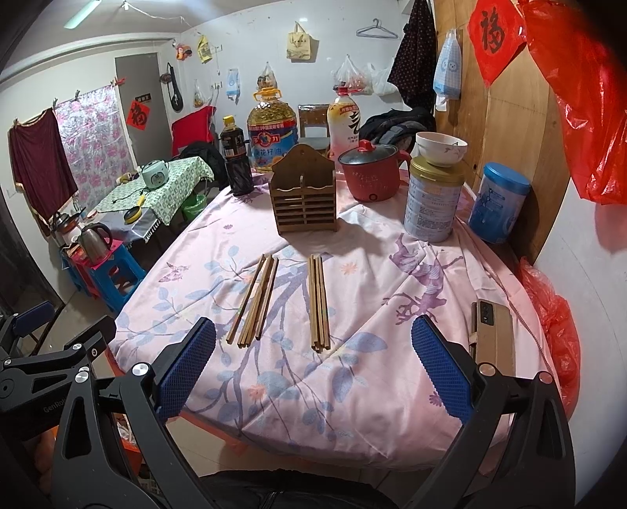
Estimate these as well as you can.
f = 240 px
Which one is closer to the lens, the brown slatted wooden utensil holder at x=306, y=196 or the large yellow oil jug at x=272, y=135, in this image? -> The brown slatted wooden utensil holder
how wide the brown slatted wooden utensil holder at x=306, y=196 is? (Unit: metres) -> About 0.142 metres
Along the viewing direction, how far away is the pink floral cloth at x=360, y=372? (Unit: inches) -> About 12.1 inches
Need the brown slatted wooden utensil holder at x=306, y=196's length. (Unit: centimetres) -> About 20.6 centimetres
